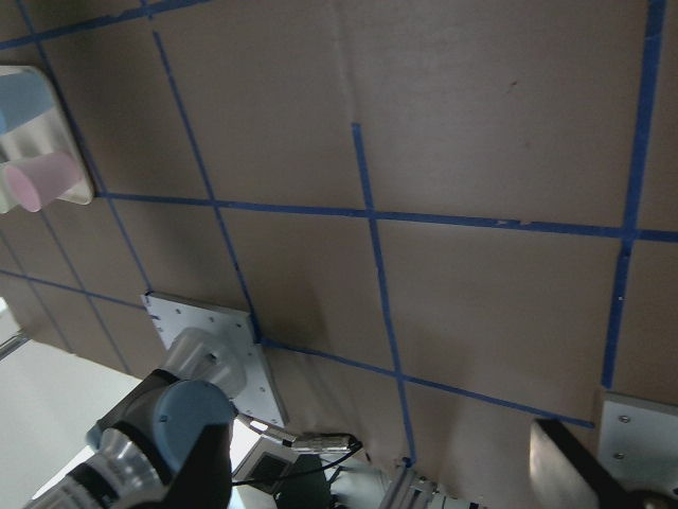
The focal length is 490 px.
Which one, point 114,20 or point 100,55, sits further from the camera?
point 100,55

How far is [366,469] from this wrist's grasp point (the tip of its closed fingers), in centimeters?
76.6

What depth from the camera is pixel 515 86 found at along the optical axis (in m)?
0.40

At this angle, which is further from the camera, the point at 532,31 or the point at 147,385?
the point at 147,385

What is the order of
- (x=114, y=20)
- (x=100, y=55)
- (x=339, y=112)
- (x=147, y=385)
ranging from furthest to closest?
(x=147, y=385) → (x=100, y=55) → (x=114, y=20) → (x=339, y=112)

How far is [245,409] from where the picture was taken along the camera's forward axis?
92.3 cm

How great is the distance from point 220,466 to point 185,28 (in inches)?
20.16

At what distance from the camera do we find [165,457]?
0.59 metres

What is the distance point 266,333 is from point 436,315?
30.9 cm

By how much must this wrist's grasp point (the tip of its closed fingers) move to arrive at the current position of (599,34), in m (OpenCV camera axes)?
(0.171, -0.214, 0.188)

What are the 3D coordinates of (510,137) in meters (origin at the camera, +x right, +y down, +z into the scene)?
(0.144, -0.100, 0.419)

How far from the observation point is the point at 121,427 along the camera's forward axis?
61.1 cm

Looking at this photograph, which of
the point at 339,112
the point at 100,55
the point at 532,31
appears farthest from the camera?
the point at 100,55

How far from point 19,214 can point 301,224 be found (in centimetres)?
71.9

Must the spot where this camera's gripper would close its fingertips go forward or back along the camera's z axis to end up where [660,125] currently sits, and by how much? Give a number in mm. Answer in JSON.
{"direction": "forward", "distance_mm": 199}

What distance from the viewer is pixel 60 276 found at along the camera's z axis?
1.05 metres

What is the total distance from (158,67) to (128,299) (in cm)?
51.8

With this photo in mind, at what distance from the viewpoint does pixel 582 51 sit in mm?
359

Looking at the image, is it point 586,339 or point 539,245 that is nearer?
point 539,245

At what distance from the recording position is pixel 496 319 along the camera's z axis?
0.53m

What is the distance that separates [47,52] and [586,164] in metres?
0.69

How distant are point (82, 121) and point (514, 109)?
606mm

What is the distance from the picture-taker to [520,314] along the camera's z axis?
513 millimetres

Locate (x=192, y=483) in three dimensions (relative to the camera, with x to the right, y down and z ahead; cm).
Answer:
(-3.4, 5.3, 11.3)

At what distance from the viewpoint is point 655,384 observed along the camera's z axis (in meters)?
0.48

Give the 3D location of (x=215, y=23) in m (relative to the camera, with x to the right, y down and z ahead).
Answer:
(-0.129, -0.237, 0.505)

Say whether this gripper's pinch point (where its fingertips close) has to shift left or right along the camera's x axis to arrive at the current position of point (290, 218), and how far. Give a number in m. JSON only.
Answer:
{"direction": "left", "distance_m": 0.074}
